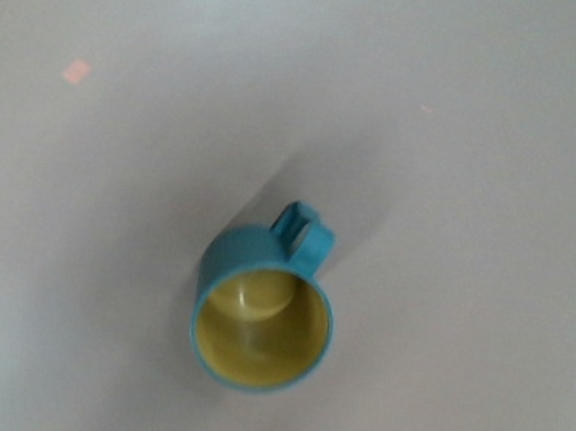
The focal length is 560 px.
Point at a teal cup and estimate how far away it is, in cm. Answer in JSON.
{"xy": [262, 325], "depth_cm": 41.3}
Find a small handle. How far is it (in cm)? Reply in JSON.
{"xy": [306, 239], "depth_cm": 33.0}
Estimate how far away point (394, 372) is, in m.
0.446
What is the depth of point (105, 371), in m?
0.433
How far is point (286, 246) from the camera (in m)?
0.358
